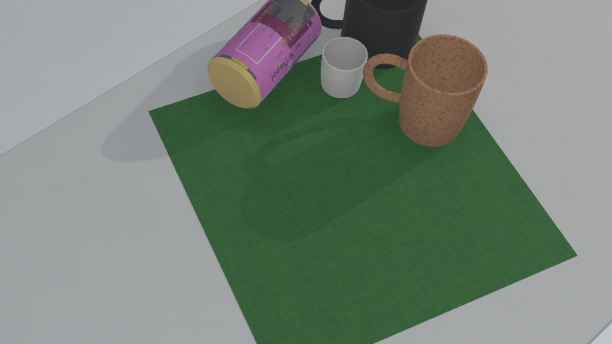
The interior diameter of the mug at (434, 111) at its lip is 2.8 inches.
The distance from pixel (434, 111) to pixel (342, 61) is 5.5 inches.
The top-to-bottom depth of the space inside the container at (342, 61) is 1.8 inches.
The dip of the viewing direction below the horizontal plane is 56 degrees.
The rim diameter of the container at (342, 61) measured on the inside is 1.7 inches.
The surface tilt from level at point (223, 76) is 90 degrees.
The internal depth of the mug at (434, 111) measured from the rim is 3.4 inches.
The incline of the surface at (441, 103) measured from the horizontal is 89 degrees.
